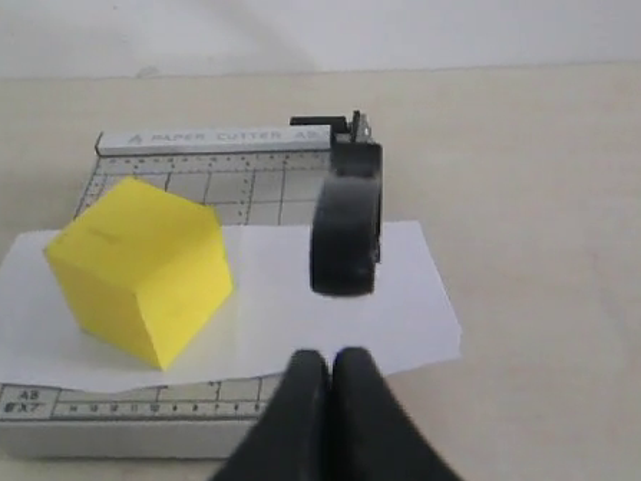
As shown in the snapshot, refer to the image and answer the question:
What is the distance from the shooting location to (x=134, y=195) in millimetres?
373

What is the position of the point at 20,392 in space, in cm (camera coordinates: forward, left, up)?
(36.8, 15.1, -7.6)

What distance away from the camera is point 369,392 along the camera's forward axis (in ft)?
0.332

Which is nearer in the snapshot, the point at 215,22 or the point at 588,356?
the point at 588,356

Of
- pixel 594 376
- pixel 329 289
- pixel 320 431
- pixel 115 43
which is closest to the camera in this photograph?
pixel 320 431

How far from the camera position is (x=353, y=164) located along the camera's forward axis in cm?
24.9

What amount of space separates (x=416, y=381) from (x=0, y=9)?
1.544 feet

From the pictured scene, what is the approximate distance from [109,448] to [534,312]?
0.809 feet

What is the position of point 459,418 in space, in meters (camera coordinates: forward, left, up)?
(0.379, -0.073, -0.093)

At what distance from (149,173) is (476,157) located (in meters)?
0.236

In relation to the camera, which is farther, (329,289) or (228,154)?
(228,154)

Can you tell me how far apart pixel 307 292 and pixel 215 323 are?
0.173ft

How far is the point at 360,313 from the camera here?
1.254 feet

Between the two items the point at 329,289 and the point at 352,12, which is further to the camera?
the point at 352,12

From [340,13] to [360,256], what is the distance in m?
0.435

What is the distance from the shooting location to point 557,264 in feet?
1.458

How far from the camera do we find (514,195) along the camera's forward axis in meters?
0.490

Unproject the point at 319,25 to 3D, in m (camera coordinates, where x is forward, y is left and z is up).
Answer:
(0.586, 0.001, 0.180)

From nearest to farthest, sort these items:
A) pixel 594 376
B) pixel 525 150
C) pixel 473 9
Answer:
pixel 594 376
pixel 525 150
pixel 473 9

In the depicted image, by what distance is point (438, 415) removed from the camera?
1.250 ft

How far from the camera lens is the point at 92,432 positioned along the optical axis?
358mm

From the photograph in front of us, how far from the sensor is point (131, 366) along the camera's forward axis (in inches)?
14.62

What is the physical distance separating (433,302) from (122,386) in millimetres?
167
